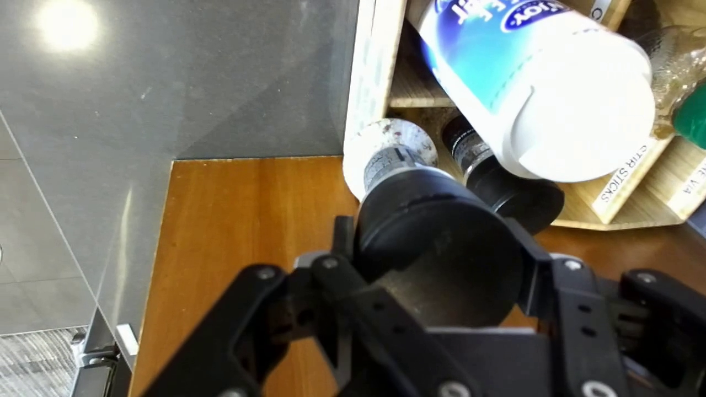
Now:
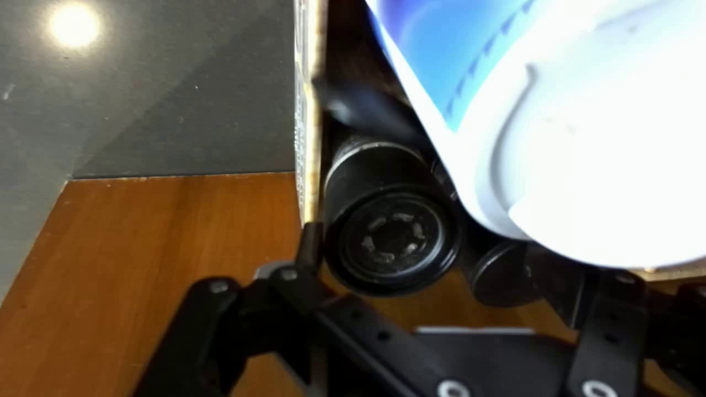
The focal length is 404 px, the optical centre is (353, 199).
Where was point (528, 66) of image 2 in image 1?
[531, 86]
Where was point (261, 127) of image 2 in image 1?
[321, 120]
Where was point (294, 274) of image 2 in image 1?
on the gripper
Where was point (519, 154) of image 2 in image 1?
[525, 128]
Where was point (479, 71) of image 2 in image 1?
[507, 86]
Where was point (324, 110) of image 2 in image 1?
[389, 107]
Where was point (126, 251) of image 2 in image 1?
[233, 209]
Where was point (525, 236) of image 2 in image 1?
[526, 174]
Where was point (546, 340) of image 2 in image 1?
on the gripper
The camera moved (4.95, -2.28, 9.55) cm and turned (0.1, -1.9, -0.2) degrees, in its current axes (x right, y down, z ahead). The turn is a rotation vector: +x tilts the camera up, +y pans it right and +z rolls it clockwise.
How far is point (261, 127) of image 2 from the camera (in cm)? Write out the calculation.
Match in image 1: (321, 120)
Lens distortion: small
Corrected for the turn = (321, 120) rotated by (-0.1, 1.9, 0.2) degrees = (335, 121)
Parallax in x = 335 - 261 = 74 px
Pixels from centre = 335 - 353 = -18 px
Depth = (focal length * move right - pixels from centre * move ahead) / parallax = (404 * 4.95 - (-18) * 9.55) / 74 = (1999.8 - (-171.9)) / 74 = 2171.7 / 74 = 29.3 cm
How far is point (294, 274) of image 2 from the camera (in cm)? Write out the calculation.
Match in image 1: it moves with the camera, so can't triangulate
Depth: about 11.6 cm
